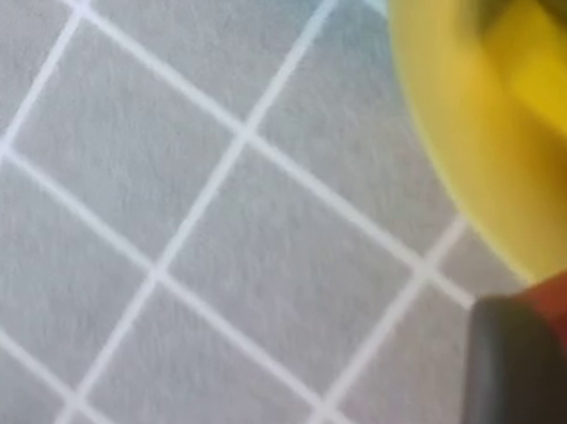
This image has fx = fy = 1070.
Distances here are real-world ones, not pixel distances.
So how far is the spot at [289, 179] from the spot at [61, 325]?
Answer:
6.9 centimetres.
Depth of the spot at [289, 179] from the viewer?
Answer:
23.0 centimetres.
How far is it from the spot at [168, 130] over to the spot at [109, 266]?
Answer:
3.6 centimetres.
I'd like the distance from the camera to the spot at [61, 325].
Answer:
25.6 centimetres.
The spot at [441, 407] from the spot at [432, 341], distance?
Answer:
1.4 centimetres.
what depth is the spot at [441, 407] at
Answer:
22.6 centimetres.
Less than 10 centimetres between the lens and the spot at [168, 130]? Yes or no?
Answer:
No.
